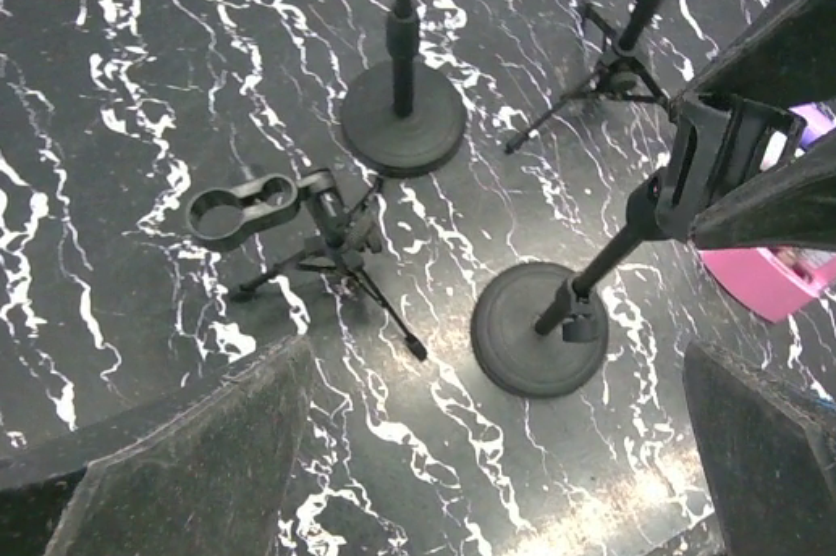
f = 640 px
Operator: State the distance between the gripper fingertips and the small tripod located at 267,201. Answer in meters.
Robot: 0.230 meters
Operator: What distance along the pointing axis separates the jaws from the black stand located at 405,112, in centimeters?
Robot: 36.9 centimeters
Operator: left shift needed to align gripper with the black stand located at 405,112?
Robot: yes
